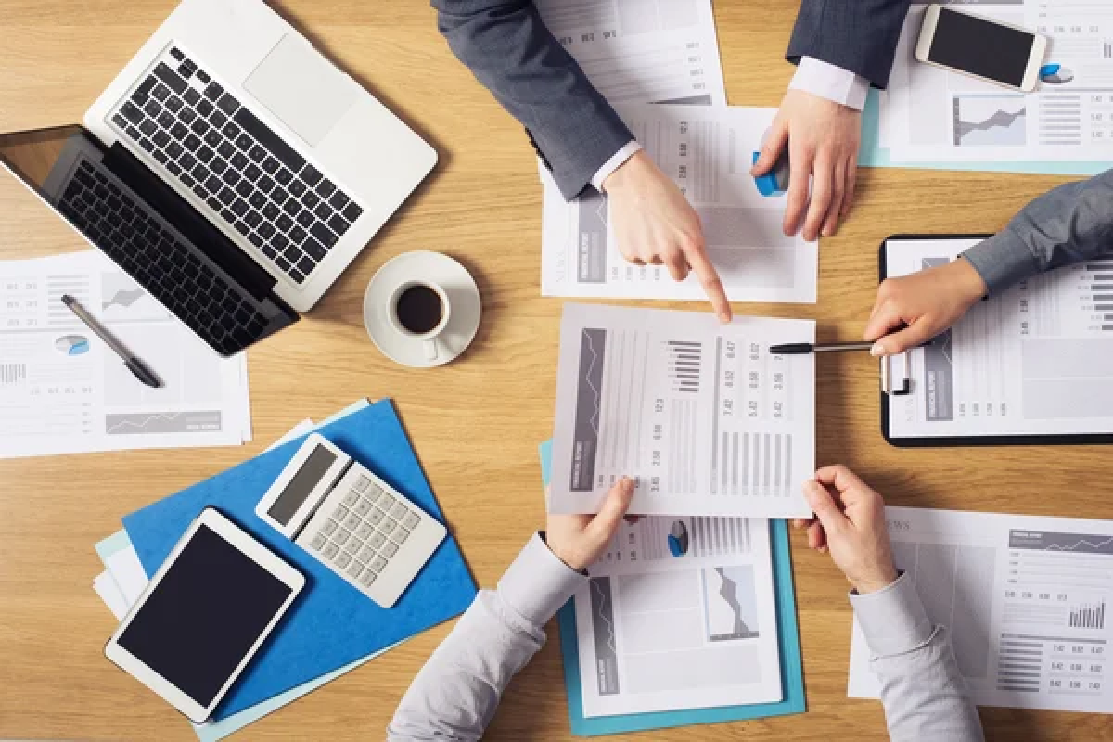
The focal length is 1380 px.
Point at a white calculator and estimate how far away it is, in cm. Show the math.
Position in the image: (351, 520)
Opposite edges: (282, 470), (420, 570)
Size in pixels = √((420 − 282)² + (570 − 470)²) = 170 px
Physical size ≈ 18.1 cm
Depth = focal length × physical size ÷ size in pixels = 1380 × 18.1 ÷ 170 = 146.9 cm
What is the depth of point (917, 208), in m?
1.464
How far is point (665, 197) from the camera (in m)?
1.434
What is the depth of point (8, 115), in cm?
150.7
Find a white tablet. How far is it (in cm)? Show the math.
Position in the image: (204, 614)
Opposite edges: (151, 689), (255, 540)
Size in pixels = √((255 − 151)² + (689 − 540)²) = 182 px
Physical size ≈ 19.4 cm
Depth = focal length × physical size ÷ size in pixels = 1380 × 19.4 ÷ 182 = 147.1 cm
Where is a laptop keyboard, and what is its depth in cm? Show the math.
Position in the image: (236, 166)
Opposite edges: (141, 82), (331, 247)
Size in pixels = √((331 − 141)² + (247 − 82)²) = 252 px
Physical size ≈ 26.8 cm
Depth = focal length × physical size ÷ size in pixels = 1380 × 26.8 ÷ 252 = 146.8 cm
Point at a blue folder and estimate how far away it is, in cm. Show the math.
Position in the image: (325, 594)
Opposite edges: (128, 535), (473, 583)
Size in pixels = √((473 − 128)² + (583 − 535)²) = 348 px
Physical size ≈ 37.3 cm
Depth = focal length × physical size ÷ size in pixels = 1380 × 37.3 ÷ 348 = 147.9 cm
